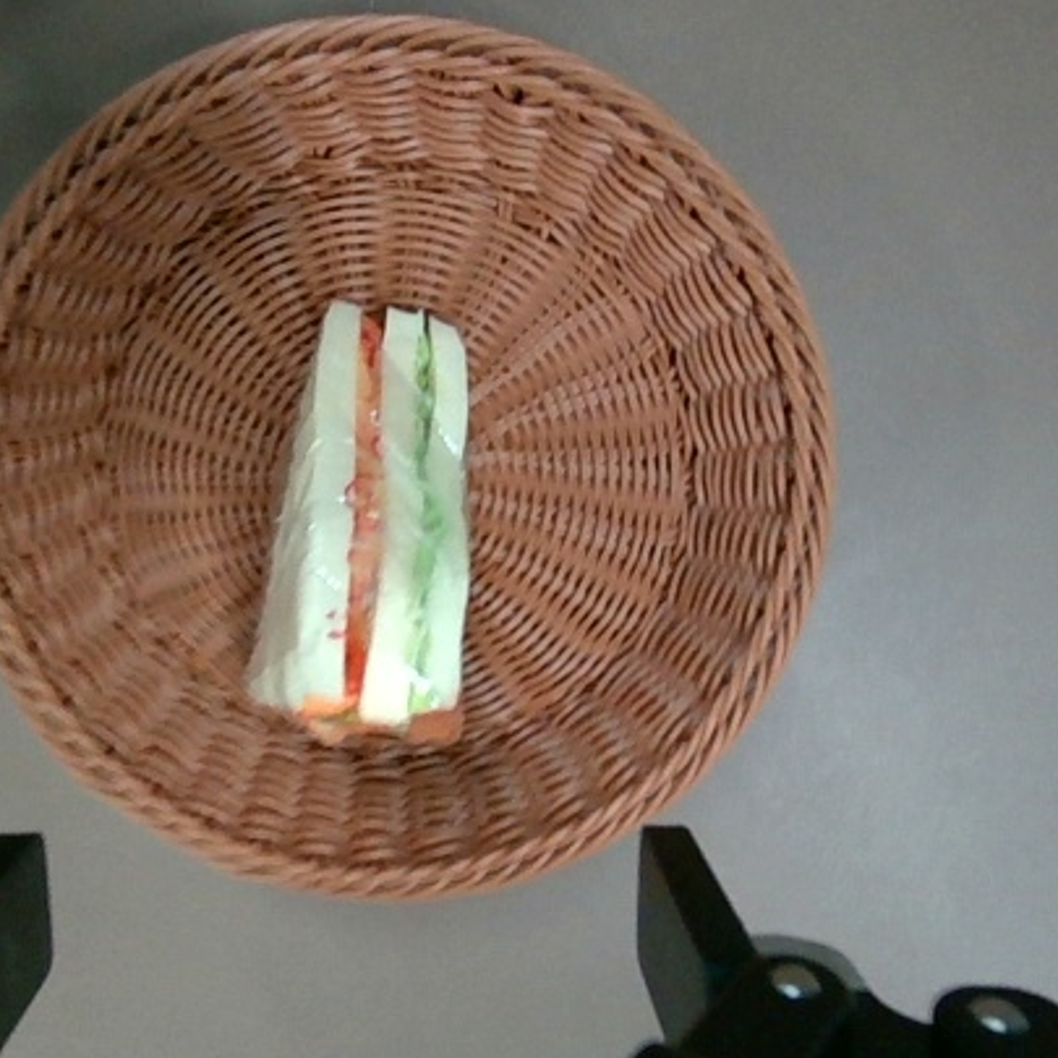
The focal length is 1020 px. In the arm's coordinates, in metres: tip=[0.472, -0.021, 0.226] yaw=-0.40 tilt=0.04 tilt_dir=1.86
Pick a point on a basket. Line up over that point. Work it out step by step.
Basket: pixel (131, 259)
Where the gripper would land: (440, 636)
Error right in the picture ~ -0.109 m
Error up in the picture ~ 0.111 m
Picture right, in the arm's axes = (cos(yaw), sin(yaw)) = (cos(-0.40), sin(-0.40)) = (0.921, -0.389)
Picture up, in the arm's axes = (-sin(yaw), cos(yaw)) = (0.389, 0.921)
Move = error right * picture right + error up * picture up = -0.109 * (0.921, -0.389) + 0.111 * (0.389, 0.921) = (-0.057, 0.145) m
New position = tip + move = (0.472, -0.021) + (-0.057, 0.145) = (0.415, 0.124) m
Distance to move = sqrt((-0.057)**2 + 0.145**2) = 0.156 m
Lined up before moving (within 0.02 m)? 0.156 >= 0.02, so no
